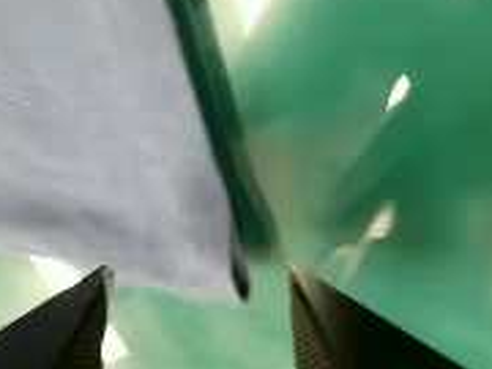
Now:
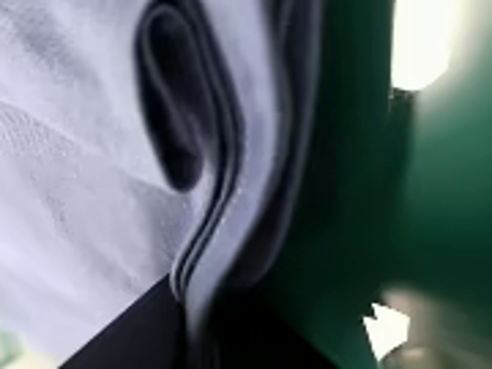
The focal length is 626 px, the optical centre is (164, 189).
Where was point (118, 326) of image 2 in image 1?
on the gripper
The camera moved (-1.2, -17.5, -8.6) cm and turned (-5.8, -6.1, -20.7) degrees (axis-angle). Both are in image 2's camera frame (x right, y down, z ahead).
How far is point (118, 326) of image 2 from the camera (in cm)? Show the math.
Same point in image 1: it moves with the camera, so can't triangulate
Estimated depth: about 12.7 cm
